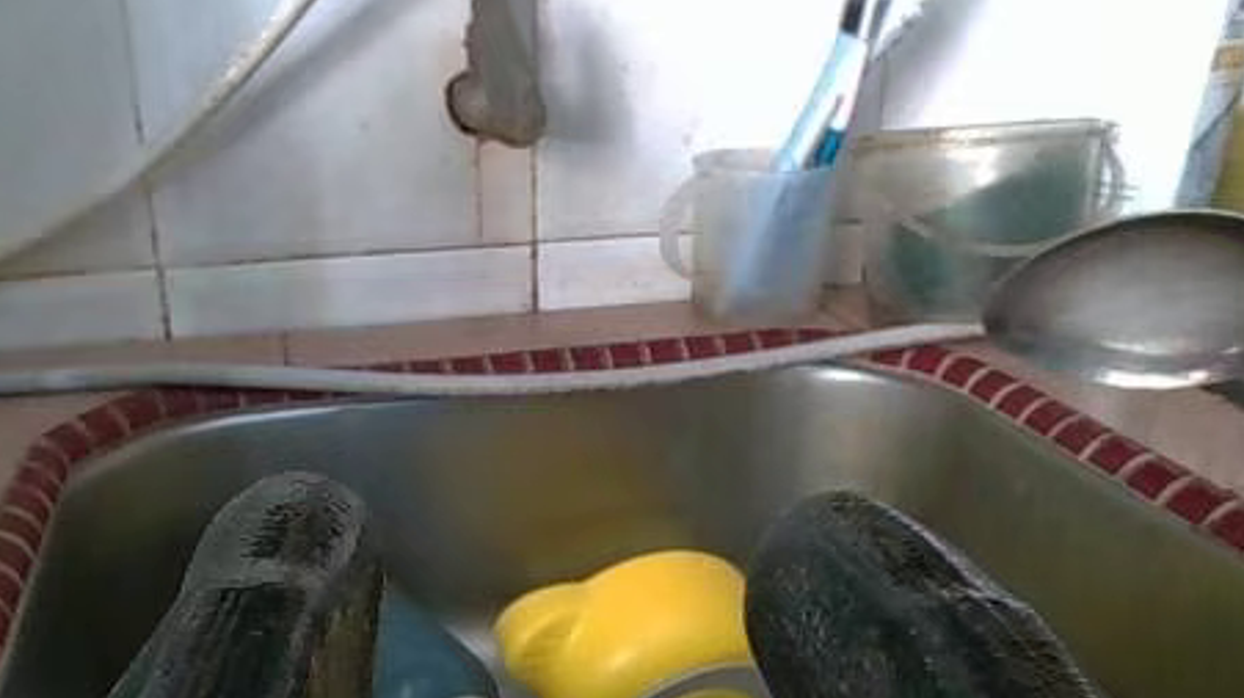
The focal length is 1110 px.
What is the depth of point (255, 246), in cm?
53.5
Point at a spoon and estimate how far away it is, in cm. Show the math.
Position in the image: (1173, 299)
Opposite edges: (1175, 211), (1175, 387)
Apparent size = 387 − 211 = 176 px
True size ≈ 3.2 cm
Depth = focal length × true size / apparent size = 1110 × 3.2 / 176 = 20.2 cm
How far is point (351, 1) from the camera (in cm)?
50.0
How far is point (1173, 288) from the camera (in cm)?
19.6
